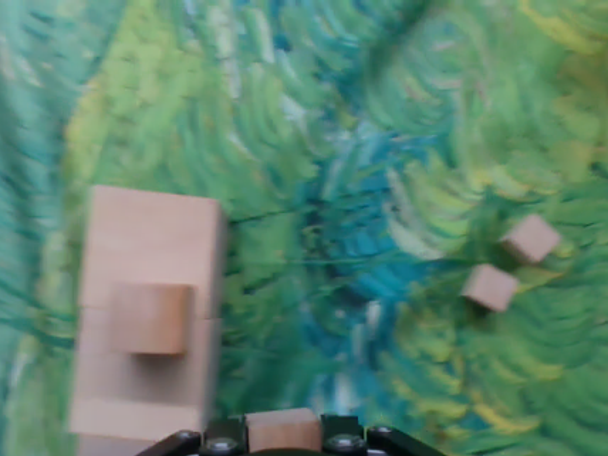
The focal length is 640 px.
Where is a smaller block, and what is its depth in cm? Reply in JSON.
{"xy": [532, 240], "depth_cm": 35.2}
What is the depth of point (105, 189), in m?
0.31
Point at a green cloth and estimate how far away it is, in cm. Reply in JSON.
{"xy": [382, 125], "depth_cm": 37.5}
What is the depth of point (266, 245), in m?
0.37
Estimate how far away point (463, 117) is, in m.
0.38
